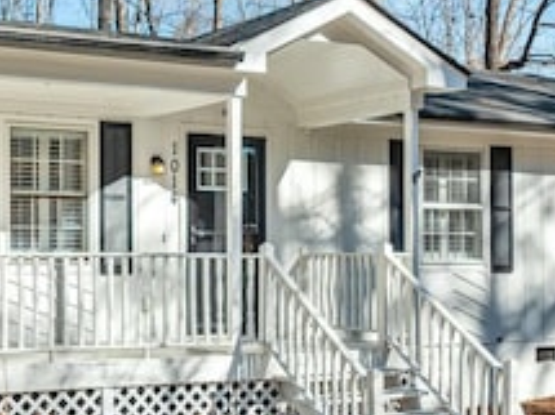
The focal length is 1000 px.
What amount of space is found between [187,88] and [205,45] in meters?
0.37

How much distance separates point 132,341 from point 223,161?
8.05ft

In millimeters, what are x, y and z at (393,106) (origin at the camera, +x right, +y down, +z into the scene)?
(1021, -898, 9210)

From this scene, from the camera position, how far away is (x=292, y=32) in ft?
26.3

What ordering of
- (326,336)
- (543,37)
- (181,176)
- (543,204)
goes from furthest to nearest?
(543,37) → (543,204) → (181,176) → (326,336)

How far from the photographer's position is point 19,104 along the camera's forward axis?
8.25m

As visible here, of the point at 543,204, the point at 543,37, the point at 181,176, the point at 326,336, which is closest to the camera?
the point at 326,336

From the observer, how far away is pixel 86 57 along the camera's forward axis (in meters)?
7.07

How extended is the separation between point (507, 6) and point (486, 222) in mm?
13808

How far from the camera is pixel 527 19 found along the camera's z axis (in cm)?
2404

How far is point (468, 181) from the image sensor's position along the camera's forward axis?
1117 cm

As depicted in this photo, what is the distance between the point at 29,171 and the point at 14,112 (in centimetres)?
55

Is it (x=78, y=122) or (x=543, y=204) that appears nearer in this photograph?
(x=78, y=122)

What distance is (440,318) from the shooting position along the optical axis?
27.1 feet

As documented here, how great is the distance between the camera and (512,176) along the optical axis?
11422mm

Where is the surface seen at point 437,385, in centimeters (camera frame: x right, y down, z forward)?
(131, 148, 840)

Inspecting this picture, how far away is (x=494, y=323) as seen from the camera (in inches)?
440

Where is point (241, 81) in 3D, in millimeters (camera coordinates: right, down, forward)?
(-299, -993, 7927)

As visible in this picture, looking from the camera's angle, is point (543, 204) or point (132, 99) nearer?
point (132, 99)

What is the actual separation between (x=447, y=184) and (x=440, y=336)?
289 cm

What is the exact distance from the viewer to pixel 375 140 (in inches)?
418

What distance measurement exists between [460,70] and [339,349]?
2992mm

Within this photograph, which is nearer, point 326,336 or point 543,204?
point 326,336
